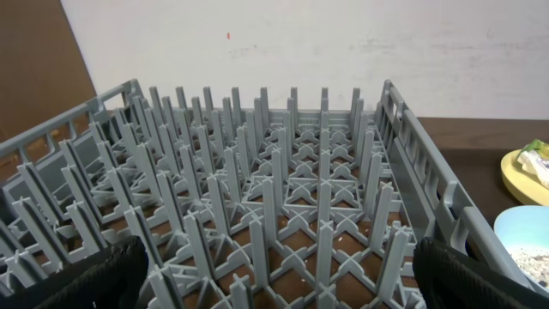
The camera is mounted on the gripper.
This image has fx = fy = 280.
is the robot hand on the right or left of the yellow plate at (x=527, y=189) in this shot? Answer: Left
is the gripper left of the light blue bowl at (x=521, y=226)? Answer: Yep
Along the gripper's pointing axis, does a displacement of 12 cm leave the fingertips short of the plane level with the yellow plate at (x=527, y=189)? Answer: Yep
